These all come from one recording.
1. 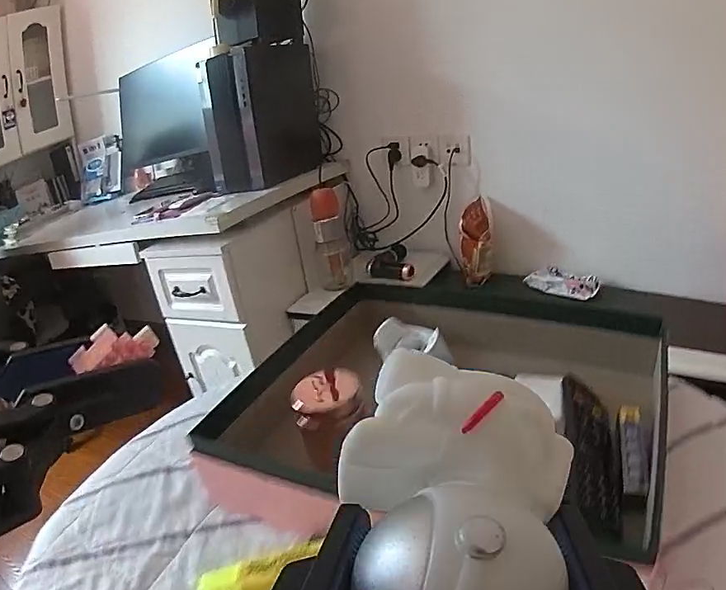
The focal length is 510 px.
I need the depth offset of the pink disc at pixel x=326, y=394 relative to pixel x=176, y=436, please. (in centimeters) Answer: -7.5
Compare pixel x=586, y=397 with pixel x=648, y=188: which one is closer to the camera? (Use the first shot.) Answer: pixel x=586, y=397
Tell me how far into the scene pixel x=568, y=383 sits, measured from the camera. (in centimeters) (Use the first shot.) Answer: 33.0
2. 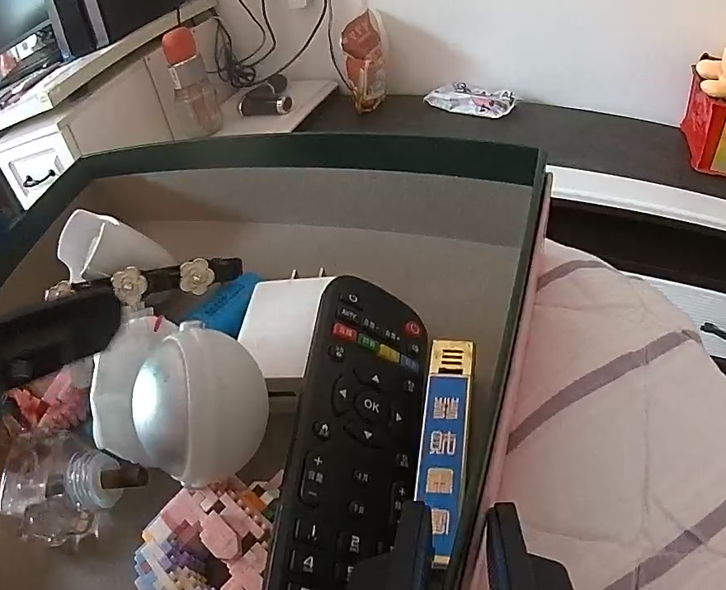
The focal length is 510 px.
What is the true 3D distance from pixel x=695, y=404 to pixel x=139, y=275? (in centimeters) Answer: 23.2
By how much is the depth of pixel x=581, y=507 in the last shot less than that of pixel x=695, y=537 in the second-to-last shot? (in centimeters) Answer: 8.0
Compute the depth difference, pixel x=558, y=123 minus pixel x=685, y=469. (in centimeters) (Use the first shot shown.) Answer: 89.6
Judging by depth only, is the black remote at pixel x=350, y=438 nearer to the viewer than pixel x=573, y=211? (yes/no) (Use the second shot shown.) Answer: yes
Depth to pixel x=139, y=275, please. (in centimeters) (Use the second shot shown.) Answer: 20.6
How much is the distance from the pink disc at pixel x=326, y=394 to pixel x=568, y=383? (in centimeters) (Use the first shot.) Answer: 16.7
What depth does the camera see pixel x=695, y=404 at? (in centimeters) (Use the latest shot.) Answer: 15.9
